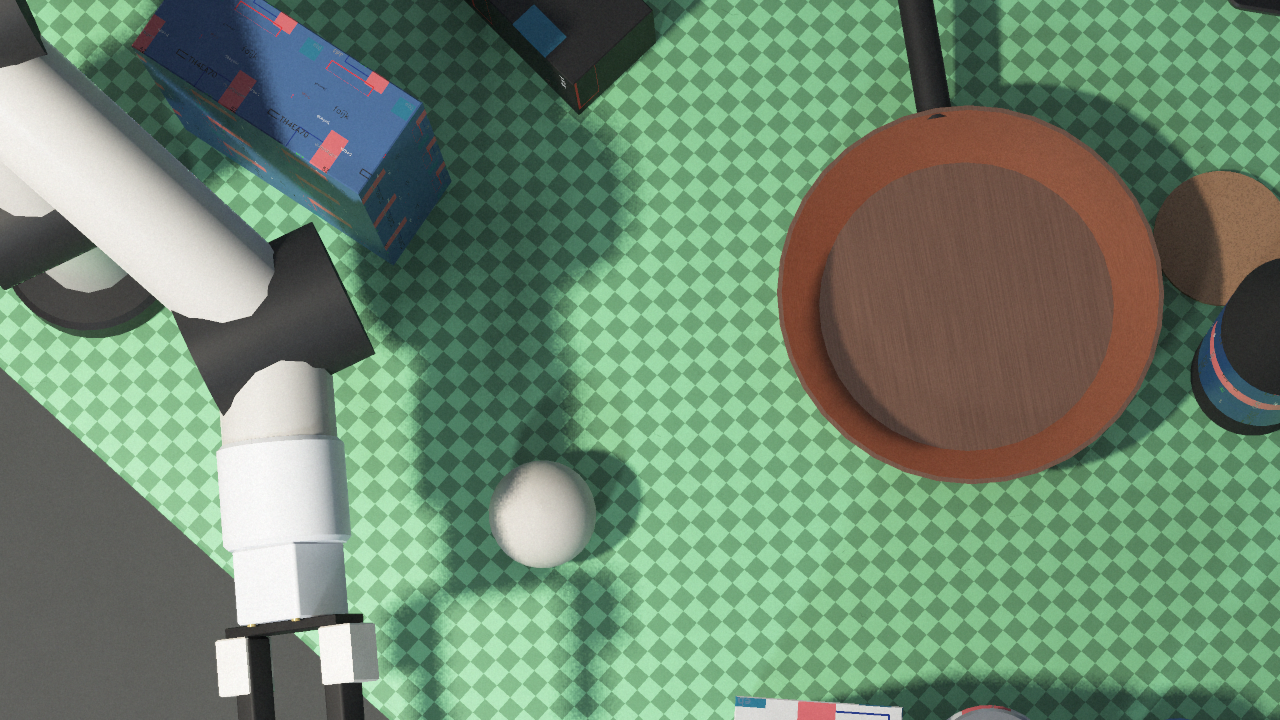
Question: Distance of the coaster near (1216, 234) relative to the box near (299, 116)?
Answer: 0.59 metres

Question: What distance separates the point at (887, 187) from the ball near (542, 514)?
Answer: 0.31 metres

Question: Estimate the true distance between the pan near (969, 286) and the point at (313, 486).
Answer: 0.47 metres

